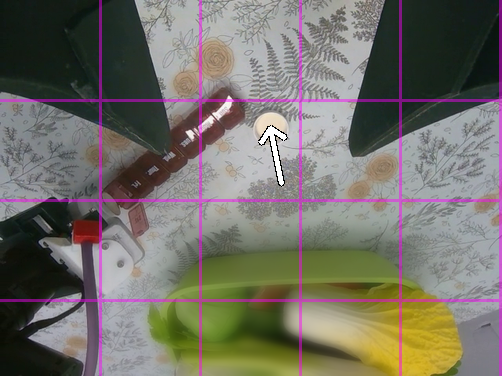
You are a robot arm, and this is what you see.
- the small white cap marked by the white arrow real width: 0.04 m
